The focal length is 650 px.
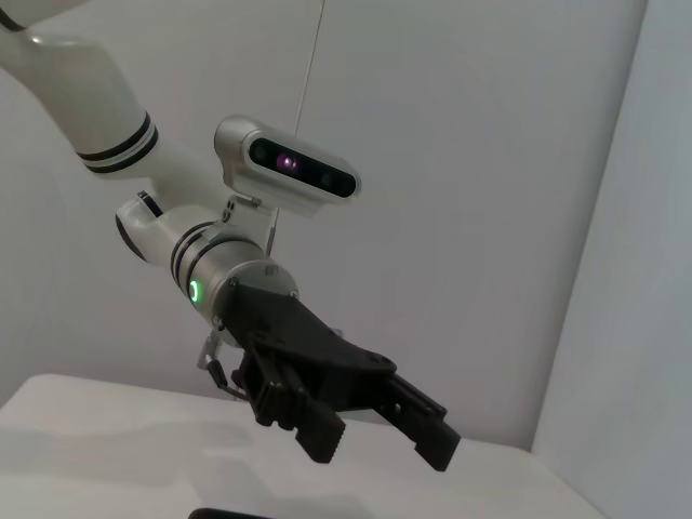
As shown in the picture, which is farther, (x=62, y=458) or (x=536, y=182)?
(x=536, y=182)

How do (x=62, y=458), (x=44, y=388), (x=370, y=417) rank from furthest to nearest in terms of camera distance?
(x=370, y=417)
(x=44, y=388)
(x=62, y=458)

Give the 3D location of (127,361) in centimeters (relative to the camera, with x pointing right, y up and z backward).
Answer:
(-24.6, -10.9, -71.7)

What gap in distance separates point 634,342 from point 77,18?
0.639m

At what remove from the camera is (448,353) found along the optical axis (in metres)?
0.780

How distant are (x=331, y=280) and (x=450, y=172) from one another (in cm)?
18.3

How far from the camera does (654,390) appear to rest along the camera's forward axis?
62.6cm

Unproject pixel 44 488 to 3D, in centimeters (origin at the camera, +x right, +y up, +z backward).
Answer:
(-22.4, -16.5, -48.1)

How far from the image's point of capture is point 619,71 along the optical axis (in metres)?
0.768

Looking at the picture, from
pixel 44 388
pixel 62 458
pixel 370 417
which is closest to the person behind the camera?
pixel 62 458

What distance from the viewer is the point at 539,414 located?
810 millimetres

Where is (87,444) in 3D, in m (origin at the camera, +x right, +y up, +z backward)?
(-0.227, -0.156, -0.563)

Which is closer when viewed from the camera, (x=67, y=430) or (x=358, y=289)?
(x=67, y=430)

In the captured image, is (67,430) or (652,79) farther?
(652,79)

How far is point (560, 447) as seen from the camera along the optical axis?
2.473 feet

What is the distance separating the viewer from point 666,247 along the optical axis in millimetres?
651

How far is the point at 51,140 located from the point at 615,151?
61.7 cm

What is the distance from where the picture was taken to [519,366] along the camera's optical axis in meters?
0.799

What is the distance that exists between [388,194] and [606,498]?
38.7cm

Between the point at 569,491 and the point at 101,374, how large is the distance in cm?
51.9

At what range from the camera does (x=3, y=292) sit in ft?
2.234

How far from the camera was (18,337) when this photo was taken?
2.268 ft

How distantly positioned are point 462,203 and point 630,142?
0.651 feet
